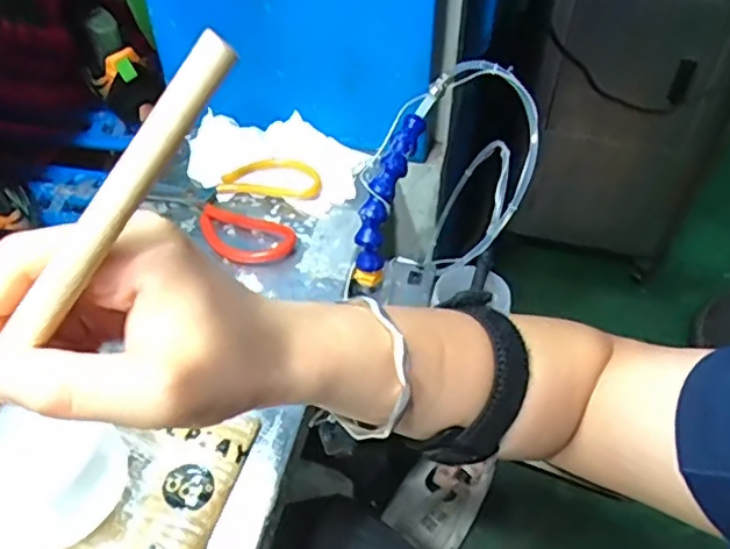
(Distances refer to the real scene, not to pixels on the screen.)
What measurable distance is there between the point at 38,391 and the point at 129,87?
0.642 metres

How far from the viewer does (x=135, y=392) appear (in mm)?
191

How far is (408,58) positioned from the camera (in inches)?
24.79

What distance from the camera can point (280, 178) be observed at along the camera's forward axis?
661mm

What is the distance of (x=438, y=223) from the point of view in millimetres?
804

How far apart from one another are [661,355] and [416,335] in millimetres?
128

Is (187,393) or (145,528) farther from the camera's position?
(145,528)

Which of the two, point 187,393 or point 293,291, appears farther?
point 293,291

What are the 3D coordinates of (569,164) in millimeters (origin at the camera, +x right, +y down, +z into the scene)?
(483, -260, 1575)

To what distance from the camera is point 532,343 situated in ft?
1.035

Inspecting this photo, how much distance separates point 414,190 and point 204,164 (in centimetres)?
23.3

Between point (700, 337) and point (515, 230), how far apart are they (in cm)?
50.5

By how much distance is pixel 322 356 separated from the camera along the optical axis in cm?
24.4

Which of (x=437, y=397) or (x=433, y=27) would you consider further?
(x=433, y=27)

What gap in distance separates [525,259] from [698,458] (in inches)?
60.78

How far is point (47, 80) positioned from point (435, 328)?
2.986 ft

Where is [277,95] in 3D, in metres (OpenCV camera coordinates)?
(-0.093, -0.188, 0.701)

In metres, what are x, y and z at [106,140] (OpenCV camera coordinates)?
(-0.320, -0.166, 0.821)

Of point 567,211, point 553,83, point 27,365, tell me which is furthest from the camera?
point 567,211

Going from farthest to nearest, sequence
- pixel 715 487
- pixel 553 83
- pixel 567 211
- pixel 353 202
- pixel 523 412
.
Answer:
pixel 567 211 > pixel 553 83 > pixel 353 202 > pixel 523 412 > pixel 715 487

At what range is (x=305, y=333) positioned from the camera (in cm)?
24.4

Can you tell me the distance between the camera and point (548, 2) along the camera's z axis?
4.424 feet

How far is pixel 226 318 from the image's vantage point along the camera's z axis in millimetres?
214
